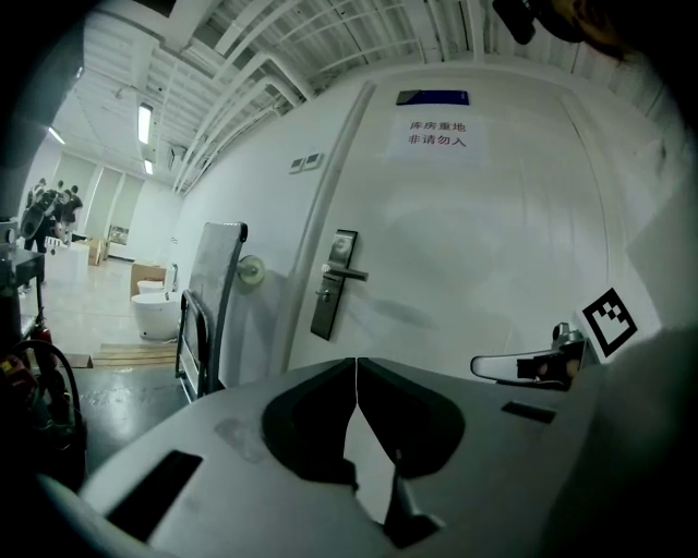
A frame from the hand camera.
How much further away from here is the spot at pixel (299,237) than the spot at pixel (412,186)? Approx. 0.188 meters.
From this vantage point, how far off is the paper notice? Approx. 0.388 meters.
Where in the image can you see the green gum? I'd need a view that shows the green gum, and this one doesn't.
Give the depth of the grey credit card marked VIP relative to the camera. No grey credit card marked VIP in view, so I can't say.
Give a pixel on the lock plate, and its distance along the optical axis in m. (333,283), 0.470 meters
